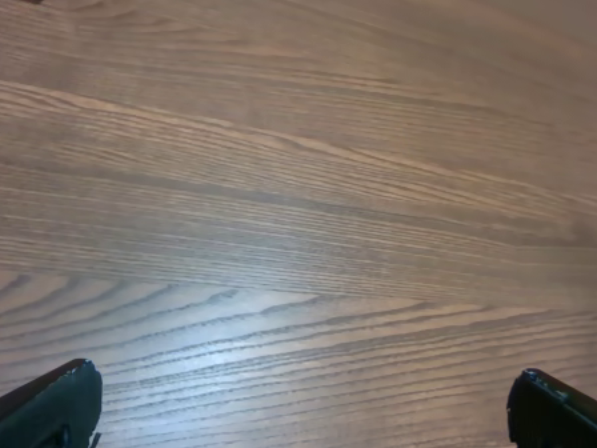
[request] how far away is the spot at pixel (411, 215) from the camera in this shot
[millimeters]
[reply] 435 mm
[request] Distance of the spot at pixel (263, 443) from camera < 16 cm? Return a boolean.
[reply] false
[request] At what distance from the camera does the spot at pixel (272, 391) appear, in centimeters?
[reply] 30.8 cm
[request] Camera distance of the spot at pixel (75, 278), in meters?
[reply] 0.298 m
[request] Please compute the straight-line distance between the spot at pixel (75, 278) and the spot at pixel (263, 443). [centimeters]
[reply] 17.0 cm
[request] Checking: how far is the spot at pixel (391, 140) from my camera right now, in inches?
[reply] 18.8 in
